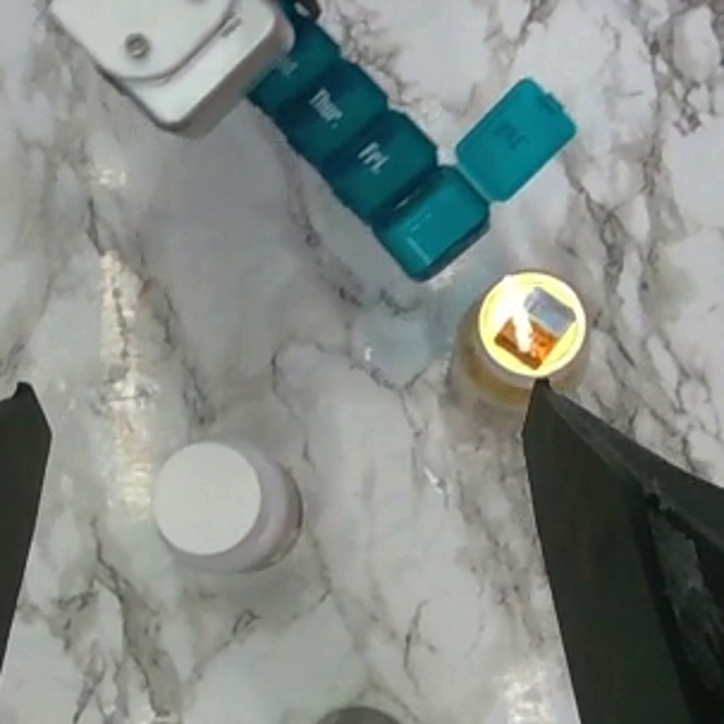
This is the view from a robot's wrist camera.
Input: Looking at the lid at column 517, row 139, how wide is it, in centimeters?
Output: 3.0 cm.
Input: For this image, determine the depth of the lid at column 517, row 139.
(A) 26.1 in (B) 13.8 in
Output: B
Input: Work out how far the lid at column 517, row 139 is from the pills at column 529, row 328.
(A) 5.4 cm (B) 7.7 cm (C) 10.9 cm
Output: B
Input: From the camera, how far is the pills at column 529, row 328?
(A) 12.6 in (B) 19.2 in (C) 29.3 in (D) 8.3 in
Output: A
